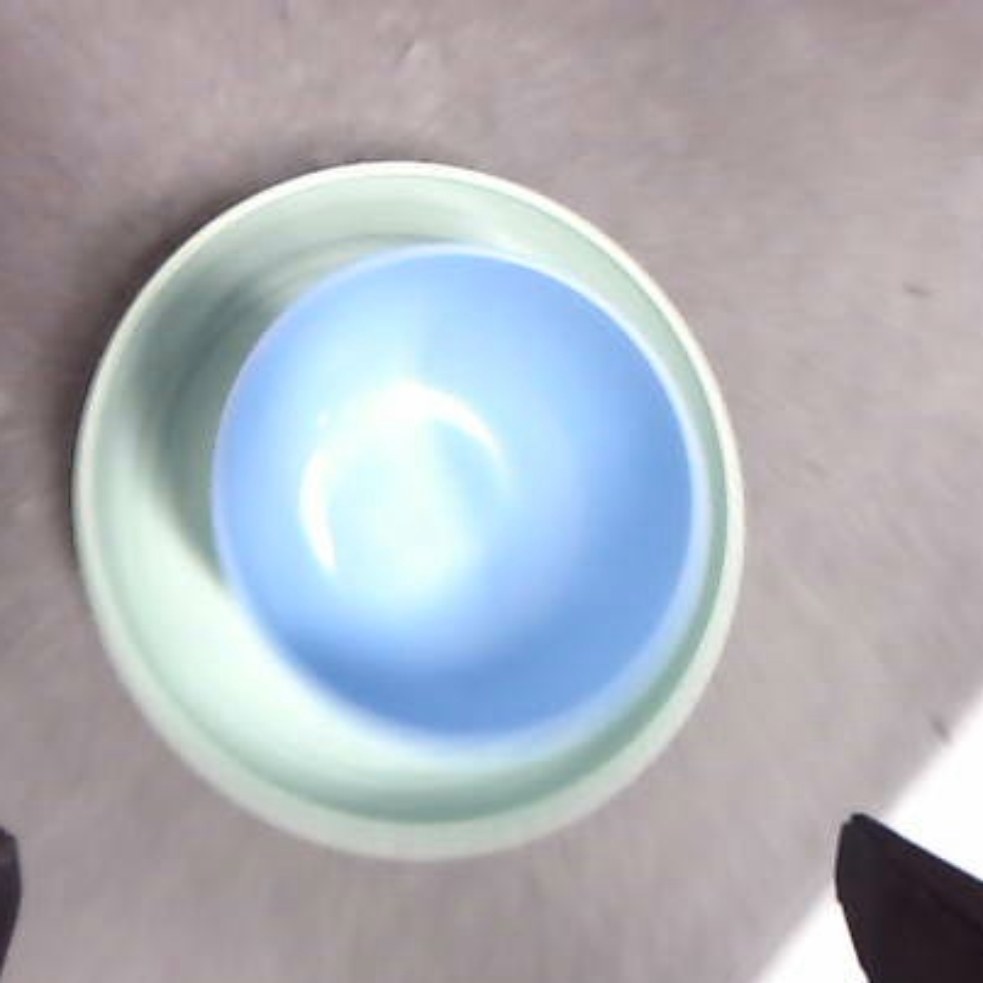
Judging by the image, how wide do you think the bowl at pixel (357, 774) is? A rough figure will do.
20 cm
